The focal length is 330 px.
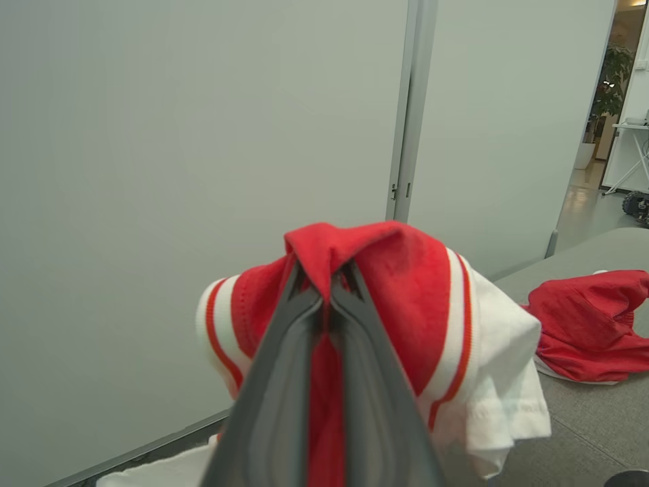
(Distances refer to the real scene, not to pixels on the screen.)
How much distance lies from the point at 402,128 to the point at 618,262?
575mm

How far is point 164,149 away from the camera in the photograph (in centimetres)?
43.4

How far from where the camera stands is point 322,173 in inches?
23.95

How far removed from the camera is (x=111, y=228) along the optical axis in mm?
429

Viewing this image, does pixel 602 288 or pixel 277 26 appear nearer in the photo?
pixel 602 288

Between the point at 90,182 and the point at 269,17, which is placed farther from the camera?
the point at 269,17

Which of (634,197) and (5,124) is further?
(634,197)

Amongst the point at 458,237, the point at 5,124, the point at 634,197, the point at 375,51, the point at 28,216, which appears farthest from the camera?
the point at 634,197

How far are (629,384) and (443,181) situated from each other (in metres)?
0.553

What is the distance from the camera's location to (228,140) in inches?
19.01

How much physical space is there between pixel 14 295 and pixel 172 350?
235 millimetres

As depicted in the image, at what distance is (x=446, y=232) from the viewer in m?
0.914

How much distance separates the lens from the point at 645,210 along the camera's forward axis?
245.2 cm

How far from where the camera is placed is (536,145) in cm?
106.2

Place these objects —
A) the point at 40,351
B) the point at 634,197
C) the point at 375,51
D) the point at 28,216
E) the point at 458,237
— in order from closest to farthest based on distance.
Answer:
1. the point at 28,216
2. the point at 40,351
3. the point at 375,51
4. the point at 458,237
5. the point at 634,197

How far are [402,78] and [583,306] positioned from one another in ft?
1.661

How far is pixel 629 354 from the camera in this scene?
0.391 metres

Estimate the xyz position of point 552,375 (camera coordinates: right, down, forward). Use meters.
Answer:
(0.281, 0.162, 0.409)

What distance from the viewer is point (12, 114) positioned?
0.328m

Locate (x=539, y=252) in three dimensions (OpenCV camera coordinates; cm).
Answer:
(89.3, 3.7, 138.0)

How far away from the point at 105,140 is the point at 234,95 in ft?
0.597

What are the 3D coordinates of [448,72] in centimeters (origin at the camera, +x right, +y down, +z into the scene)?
(27.5, -37.9, 71.6)

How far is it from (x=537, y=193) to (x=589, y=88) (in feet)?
1.392
